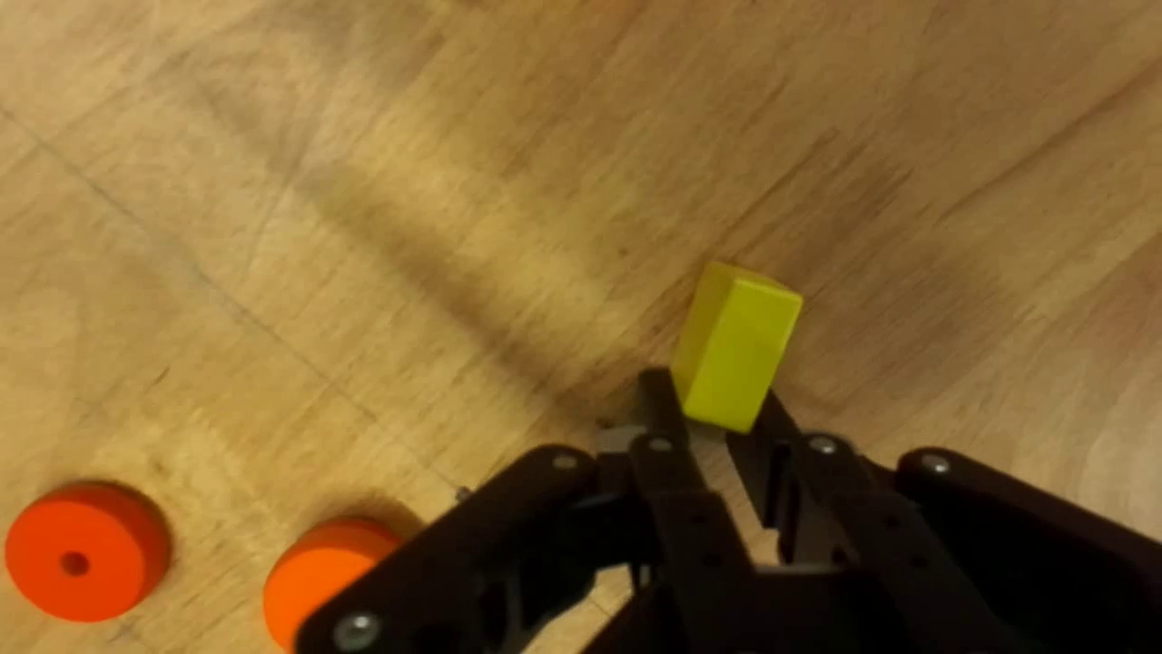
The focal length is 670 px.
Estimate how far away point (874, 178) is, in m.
0.155
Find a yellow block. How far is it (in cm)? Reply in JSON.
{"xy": [740, 358], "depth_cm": 14.6}
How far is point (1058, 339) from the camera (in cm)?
16.6
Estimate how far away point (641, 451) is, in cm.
12.6
